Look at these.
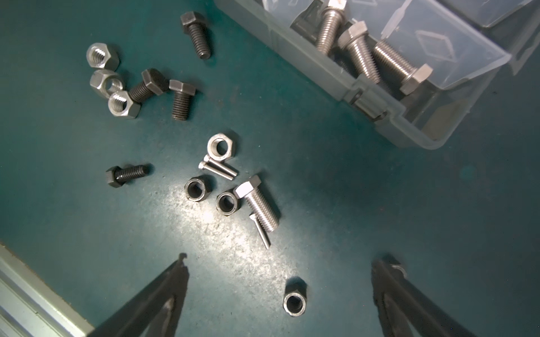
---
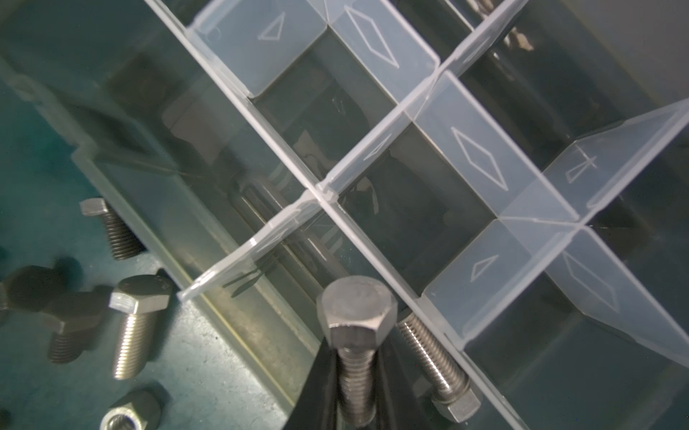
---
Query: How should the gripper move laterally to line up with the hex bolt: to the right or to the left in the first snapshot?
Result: right
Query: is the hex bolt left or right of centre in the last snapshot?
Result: left
